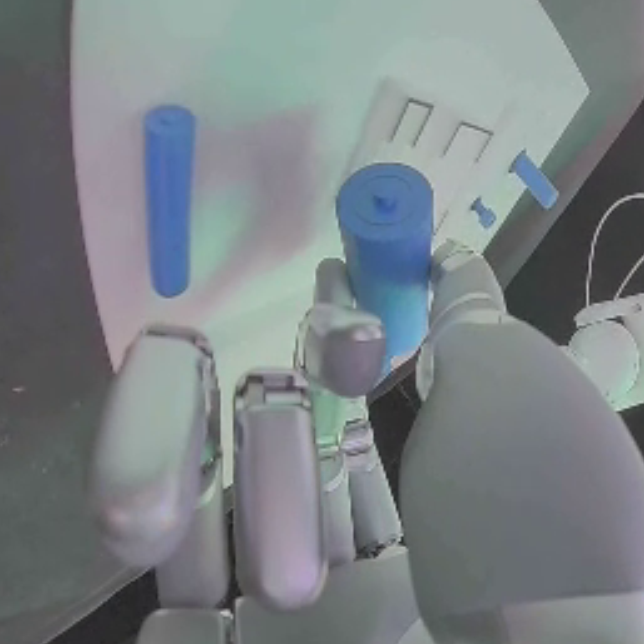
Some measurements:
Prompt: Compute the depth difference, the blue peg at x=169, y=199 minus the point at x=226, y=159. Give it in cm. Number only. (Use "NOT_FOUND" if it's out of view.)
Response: -2.2

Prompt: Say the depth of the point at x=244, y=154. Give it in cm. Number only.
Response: 11.6

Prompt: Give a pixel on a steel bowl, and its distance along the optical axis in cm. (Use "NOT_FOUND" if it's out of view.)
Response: NOT_FOUND

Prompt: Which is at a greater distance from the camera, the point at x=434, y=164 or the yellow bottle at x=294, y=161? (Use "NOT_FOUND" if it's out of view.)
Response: NOT_FOUND

